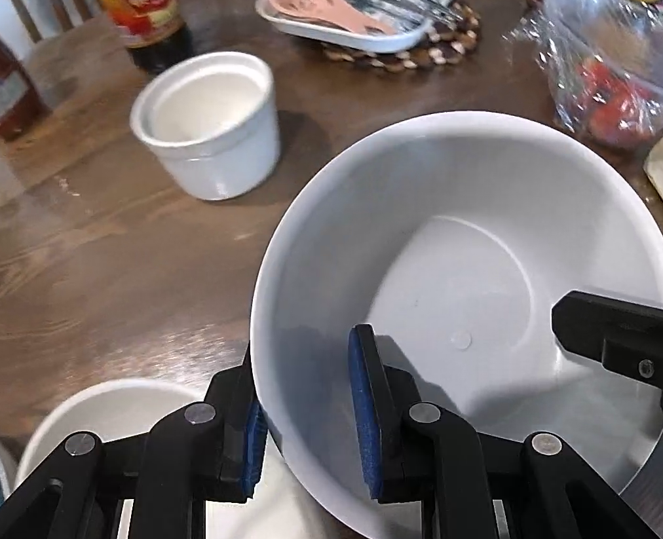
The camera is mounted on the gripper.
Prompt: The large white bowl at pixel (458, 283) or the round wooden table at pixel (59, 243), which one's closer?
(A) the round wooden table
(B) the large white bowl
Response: (B)

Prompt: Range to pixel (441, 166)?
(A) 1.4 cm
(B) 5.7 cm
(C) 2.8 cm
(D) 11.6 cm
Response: (D)

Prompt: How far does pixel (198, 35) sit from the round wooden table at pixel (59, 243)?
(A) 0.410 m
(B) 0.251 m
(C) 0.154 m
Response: (B)

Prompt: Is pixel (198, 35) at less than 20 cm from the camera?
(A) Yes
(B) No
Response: (B)

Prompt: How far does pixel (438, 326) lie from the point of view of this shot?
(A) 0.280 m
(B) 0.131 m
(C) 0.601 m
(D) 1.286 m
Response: (B)

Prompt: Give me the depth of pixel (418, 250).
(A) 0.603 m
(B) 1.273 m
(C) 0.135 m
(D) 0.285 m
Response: (C)

